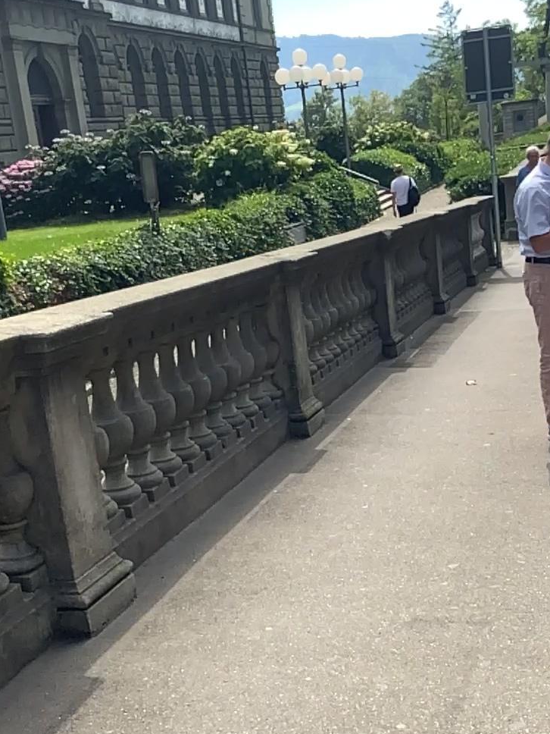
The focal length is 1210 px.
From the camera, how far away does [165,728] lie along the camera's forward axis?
10.9 ft

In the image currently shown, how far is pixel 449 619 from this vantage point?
4.00 metres

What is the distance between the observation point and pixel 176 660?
150 inches

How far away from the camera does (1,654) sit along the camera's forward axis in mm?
3737

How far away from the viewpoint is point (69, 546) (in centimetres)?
411
